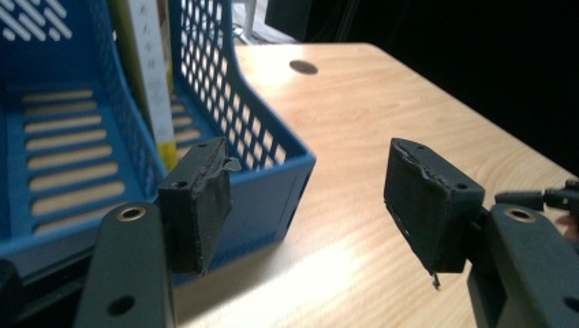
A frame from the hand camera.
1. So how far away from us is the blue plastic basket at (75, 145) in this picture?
25.5 cm
